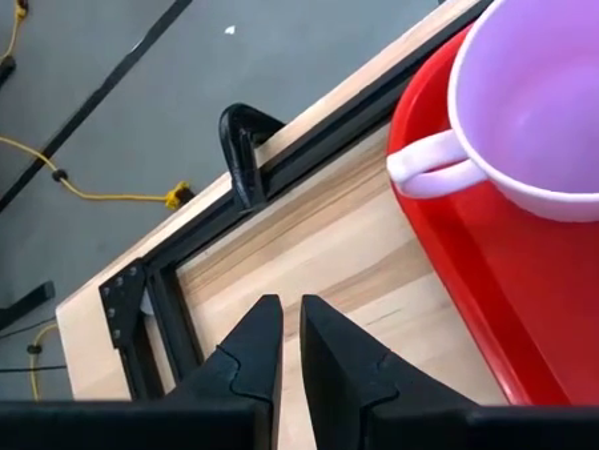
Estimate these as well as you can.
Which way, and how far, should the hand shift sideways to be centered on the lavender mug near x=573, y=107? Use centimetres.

Estimate: 14.4 cm right.

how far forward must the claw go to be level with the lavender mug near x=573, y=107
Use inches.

4.8 in ahead.

